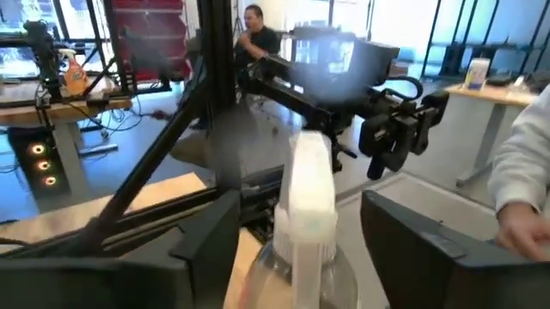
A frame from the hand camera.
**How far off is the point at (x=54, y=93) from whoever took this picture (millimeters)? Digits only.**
1609

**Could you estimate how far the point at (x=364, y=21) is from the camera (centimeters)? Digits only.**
414.6

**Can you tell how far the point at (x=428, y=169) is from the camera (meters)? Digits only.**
2.187

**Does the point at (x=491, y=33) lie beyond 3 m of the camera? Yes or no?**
yes

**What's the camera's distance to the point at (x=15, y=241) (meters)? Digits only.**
0.407

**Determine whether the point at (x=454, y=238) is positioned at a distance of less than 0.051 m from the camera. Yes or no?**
no

